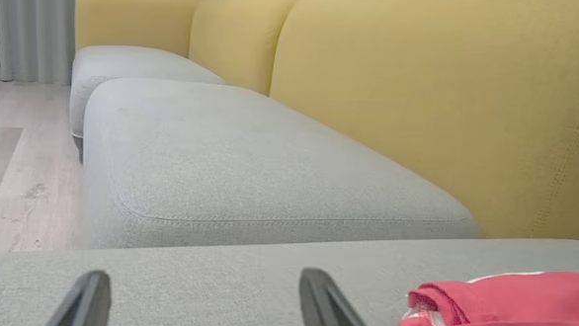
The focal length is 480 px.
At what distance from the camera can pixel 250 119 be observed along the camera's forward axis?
104.2cm

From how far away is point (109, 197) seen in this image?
25.09 inches

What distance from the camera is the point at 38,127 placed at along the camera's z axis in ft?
7.00

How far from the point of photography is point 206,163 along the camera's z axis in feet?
2.31

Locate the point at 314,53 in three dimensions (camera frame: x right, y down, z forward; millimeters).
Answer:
(63, -297, 1444)

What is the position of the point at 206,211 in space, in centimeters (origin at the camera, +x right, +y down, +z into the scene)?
(-10.2, 6.0, 59.7)

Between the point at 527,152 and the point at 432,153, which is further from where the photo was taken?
the point at 432,153

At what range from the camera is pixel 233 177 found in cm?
67.5

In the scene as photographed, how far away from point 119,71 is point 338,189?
122.0 centimetres

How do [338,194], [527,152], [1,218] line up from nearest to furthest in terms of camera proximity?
[338,194], [527,152], [1,218]

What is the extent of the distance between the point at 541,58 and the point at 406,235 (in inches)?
12.80

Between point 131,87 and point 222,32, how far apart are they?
985mm

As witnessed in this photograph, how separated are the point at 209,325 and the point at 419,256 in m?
0.25

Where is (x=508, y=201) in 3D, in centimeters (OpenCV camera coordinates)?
(32.9, 6.2, 80.1)

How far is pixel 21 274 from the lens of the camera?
0.32 meters

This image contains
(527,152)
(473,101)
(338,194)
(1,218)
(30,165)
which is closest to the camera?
(338,194)

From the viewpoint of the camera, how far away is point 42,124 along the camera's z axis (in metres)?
2.18

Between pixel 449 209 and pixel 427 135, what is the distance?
239 millimetres

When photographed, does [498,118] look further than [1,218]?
No

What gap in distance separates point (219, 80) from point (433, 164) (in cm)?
111.6

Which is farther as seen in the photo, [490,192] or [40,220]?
[40,220]

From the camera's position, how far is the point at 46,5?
3187mm

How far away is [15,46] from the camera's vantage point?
315.5 centimetres
